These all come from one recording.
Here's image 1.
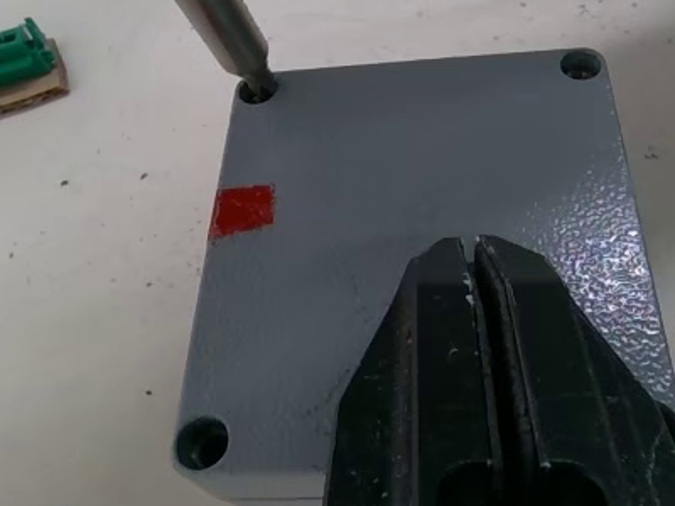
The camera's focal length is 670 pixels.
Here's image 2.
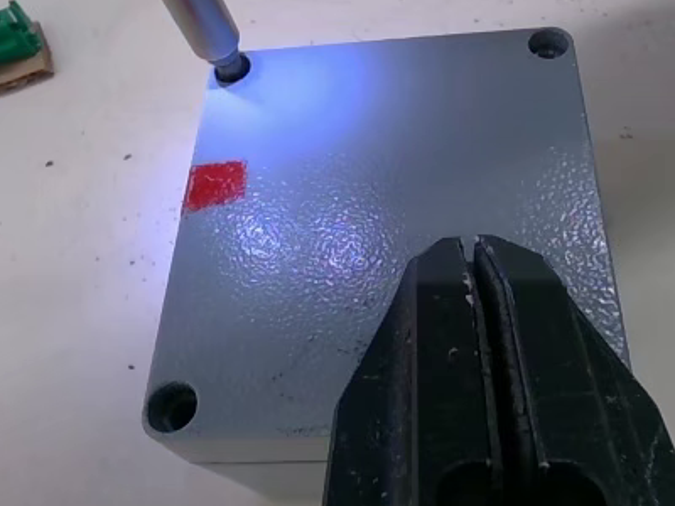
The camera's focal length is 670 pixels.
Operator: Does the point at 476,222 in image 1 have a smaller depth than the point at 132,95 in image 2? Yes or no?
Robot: Yes
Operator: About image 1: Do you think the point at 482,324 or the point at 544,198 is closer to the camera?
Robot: The point at 482,324
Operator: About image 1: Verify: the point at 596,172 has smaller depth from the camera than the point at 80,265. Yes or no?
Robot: Yes
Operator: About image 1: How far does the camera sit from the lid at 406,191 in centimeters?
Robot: 11.3 centimeters
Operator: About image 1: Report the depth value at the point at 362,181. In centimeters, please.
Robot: 11.6 centimeters
